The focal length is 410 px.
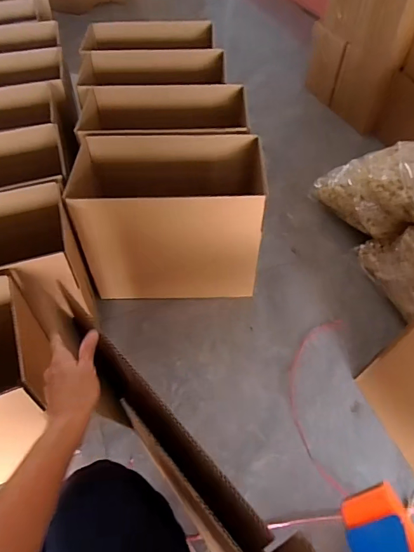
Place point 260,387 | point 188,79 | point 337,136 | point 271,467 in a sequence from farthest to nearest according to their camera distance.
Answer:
point 337,136, point 188,79, point 260,387, point 271,467

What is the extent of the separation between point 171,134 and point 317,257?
54.0 centimetres

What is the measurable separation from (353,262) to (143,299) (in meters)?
0.595

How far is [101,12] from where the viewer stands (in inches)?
85.86

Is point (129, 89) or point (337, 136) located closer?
point (129, 89)

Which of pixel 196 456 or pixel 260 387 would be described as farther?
pixel 260 387

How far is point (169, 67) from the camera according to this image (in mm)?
1208

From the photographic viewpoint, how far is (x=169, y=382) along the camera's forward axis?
0.992 meters

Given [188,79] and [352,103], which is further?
[352,103]

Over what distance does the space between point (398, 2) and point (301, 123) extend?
0.518m

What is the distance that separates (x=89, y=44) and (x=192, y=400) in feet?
3.727

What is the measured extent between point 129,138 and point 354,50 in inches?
38.05

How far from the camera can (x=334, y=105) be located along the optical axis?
1652 millimetres

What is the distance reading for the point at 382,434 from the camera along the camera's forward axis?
34.76 inches

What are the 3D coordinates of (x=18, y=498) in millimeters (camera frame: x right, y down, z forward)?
(-160, 189, 344)

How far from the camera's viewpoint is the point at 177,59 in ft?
3.950

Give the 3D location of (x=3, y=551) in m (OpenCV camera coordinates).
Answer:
(-0.156, 0.211, 0.311)

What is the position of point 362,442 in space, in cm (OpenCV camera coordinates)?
(32.9, 35.3, 88.1)

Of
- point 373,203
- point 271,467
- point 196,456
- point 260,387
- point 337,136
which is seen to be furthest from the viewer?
point 337,136

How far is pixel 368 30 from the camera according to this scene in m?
1.371

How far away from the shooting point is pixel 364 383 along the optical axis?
36.64 inches

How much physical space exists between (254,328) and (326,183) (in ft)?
1.701

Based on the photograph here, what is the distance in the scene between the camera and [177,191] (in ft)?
3.471
